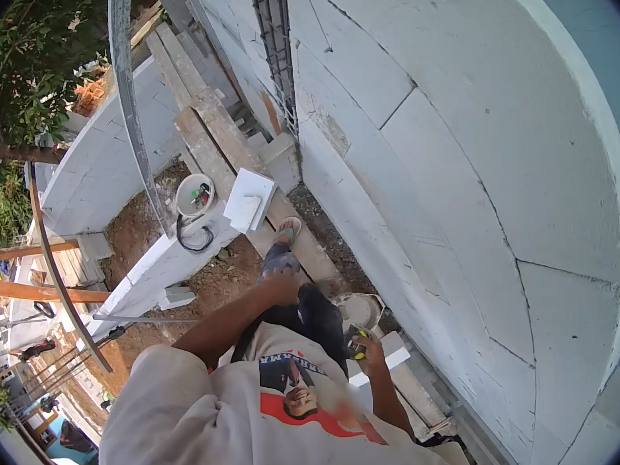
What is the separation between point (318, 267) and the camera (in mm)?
1325

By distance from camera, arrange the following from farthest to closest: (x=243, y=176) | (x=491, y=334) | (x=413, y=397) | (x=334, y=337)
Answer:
(x=413, y=397)
(x=243, y=176)
(x=334, y=337)
(x=491, y=334)

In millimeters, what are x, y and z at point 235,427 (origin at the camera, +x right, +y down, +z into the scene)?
(-69, 180, 166)

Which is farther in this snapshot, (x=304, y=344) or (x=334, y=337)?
(x=334, y=337)

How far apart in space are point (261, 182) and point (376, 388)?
3.220 ft

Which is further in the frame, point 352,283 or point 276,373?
point 352,283

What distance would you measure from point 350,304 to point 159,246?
1.258 metres

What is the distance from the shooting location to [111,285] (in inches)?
125.09

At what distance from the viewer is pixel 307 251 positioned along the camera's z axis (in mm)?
1328

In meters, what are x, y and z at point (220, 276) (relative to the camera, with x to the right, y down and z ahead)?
(-1.236, 0.614, 3.204)

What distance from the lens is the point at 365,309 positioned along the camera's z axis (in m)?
1.229

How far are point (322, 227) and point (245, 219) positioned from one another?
1.916 m

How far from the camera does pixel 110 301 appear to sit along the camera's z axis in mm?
1505

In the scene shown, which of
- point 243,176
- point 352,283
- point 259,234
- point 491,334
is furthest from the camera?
point 352,283

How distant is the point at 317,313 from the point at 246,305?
1.531 feet

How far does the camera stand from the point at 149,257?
144.8 cm

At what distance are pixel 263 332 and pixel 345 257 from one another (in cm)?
262.5

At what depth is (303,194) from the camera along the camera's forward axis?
3013 millimetres

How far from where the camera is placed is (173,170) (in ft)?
10.029

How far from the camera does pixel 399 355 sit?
3.882ft

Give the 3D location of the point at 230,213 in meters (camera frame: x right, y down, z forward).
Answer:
(-0.391, -0.092, 1.169)

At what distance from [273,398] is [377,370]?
1.253 ft

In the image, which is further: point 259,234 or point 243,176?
point 259,234
